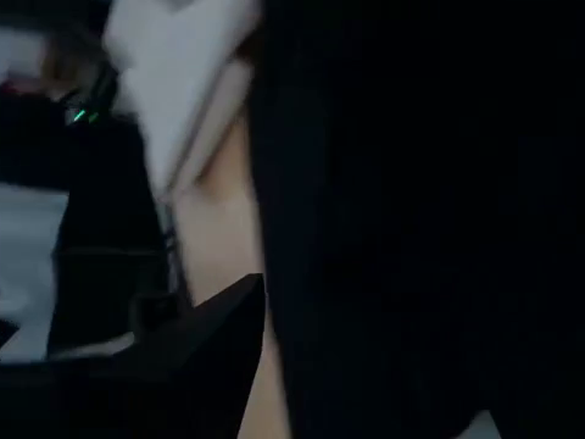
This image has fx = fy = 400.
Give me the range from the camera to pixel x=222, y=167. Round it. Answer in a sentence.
I'd estimate 0.38 m.
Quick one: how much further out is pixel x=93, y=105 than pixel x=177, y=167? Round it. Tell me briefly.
by 0.32 m
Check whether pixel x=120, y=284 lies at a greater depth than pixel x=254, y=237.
yes
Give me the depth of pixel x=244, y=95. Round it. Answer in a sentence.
The camera is 0.34 m from pixel x=244, y=95.
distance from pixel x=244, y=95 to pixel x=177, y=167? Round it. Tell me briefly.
Just about 0.10 m.
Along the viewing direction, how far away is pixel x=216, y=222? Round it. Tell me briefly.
Estimated at 0.38 m.
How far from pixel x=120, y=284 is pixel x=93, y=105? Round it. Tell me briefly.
Around 1.78 m.
